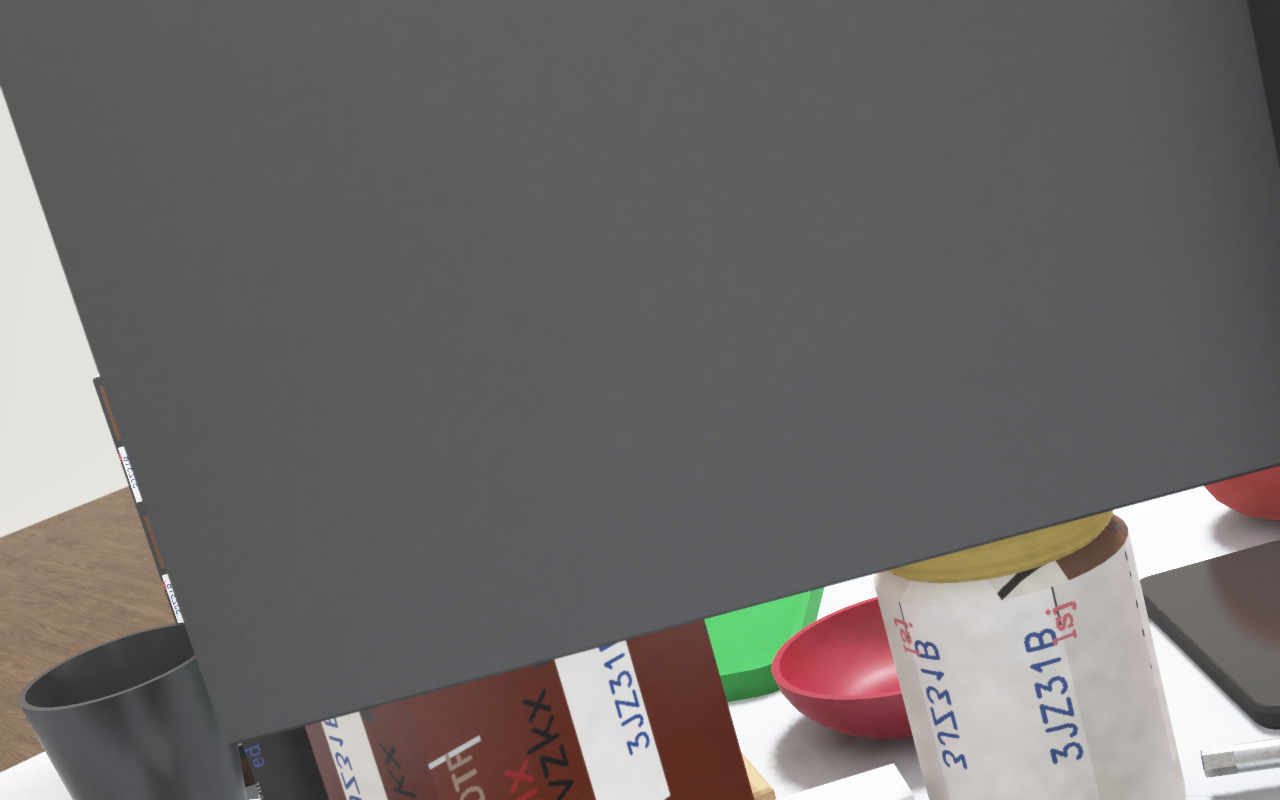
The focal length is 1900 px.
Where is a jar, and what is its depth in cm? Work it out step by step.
Position in the image: (1033, 669)
Opposite edges: (908, 714), (1155, 653)
Size in the image = √((1155 - 908)² + (714 - 653)²) = 254 px
Physical size ≈ 7.6 cm
Distance from the camera = focal length · physical size / size in the image = 1900 · 7.6 / 254 = 56.9 cm
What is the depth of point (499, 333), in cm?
41.5
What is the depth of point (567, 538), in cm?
42.6
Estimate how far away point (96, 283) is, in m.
0.410
